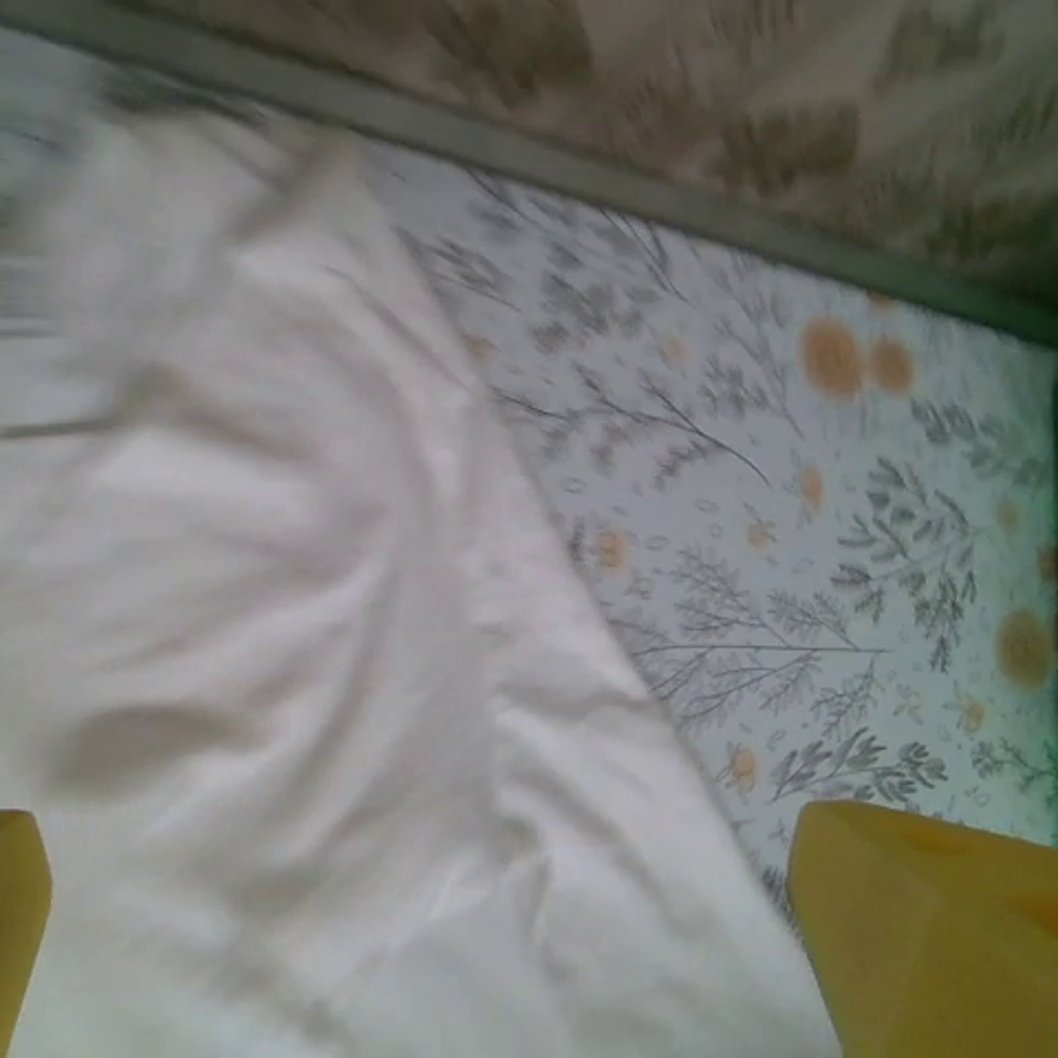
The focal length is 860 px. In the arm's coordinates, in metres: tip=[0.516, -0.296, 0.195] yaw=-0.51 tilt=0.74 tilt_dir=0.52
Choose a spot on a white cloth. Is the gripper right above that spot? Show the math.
White cloth: pixel (256, 627)
Spot straight below the gripper: (152, 733)
Offset right in the image ≈ 0.032 m
Offset up in the image ≈ 0.033 m
Image right, in the arm's axes = (cos(yaw), sin(yaw)) = (cos(-0.51), sin(-0.51)) = (0.873, -0.488)
Image up, in the arm's axes = (-sin(yaw), cos(yaw)) = (0.488, 0.873)
Move = offset right · image right + offset up · image up = 0.032 · (0.873, -0.488) + 0.033 · (0.488, 0.873) = (0.044, 0.013) m
Goal = tip + move = (0.516, -0.296) + (0.044, 0.013) = (0.560, -0.283) m
Length of the move = √(0.044² + 0.013²) = 0.046 m
Lined up (within 0.02 m)? 0.046 ≥ 0.02, so no
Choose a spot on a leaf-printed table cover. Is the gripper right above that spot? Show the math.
Leaf-printed table cover: pixel (790, 463)
Spot straight below the gripper: (152, 733)
Offset right in the image ≈ 0.274 m
Offset up in the image ≈ 0.109 m
Image right, in the arm's axes = (cos(yaw), sin(yaw)) = (cos(-0.51), sin(-0.51)) = (0.873, -0.488)
Image up, in the arm's axes = (-sin(yaw), cos(yaw)) = (0.488, 0.873)
Move = offset right · image right + offset up · image up = 0.274 · (0.873, -0.488) + 0.109 · (0.488, 0.873) = (0.292, -0.039) m
Goal = tip + move = (0.516, -0.296) + (0.292, -0.039) = (0.808, -0.335) m
Length of the move = √(0.292² + (-0.039)²) = 0.295 m
Lined up (within 0.02 m)? 0.295 ≥ 0.02, so no
